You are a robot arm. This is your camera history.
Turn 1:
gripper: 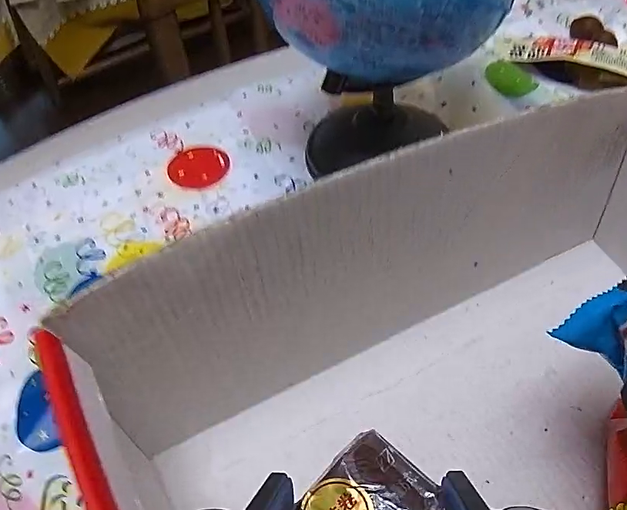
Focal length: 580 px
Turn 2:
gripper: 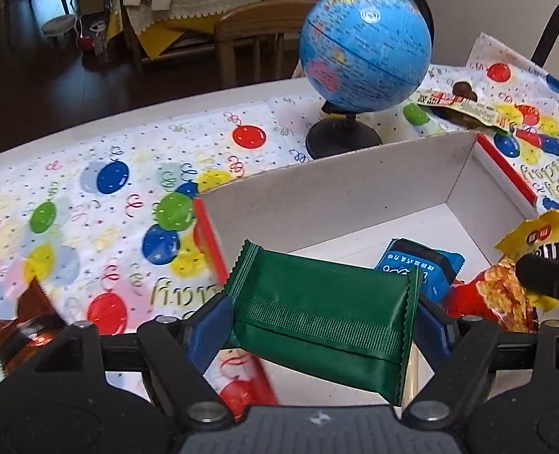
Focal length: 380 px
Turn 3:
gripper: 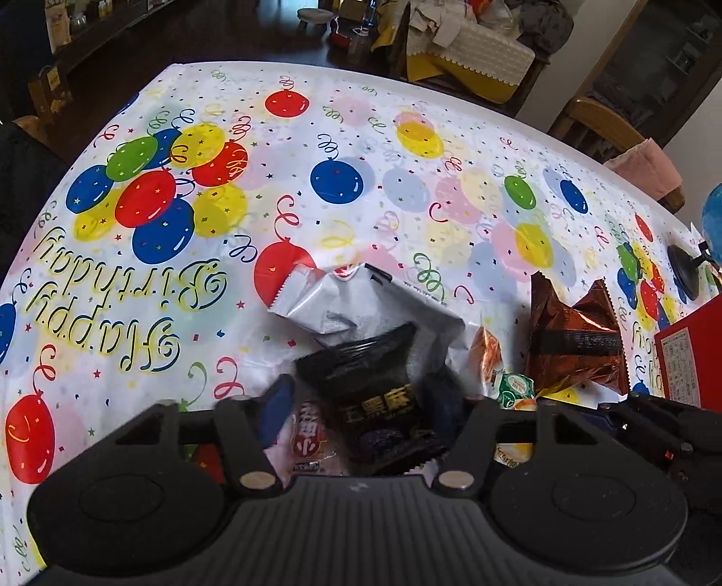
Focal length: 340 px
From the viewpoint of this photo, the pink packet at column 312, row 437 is 15 cm away.
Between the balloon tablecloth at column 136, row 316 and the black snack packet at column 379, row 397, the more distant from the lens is the balloon tablecloth.
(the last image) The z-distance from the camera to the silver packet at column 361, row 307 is 14 cm.
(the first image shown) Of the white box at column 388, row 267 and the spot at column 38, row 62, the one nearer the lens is the white box at column 388, row 267.
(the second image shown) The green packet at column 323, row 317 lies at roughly 14 cm from the camera.
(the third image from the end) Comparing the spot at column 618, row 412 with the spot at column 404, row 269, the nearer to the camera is the spot at column 618, row 412.
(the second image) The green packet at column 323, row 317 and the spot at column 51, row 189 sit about 41 cm from each other.
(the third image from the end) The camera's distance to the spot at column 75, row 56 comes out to 170 cm.
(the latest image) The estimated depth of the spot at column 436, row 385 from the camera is 12 cm.
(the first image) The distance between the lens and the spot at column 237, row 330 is 22 cm.
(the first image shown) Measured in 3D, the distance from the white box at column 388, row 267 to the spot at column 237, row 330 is 7 cm.
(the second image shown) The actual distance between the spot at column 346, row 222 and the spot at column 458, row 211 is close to 14 cm.
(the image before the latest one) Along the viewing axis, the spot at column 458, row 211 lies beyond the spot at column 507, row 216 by 7 cm.
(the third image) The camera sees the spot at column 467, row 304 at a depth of 21 cm.
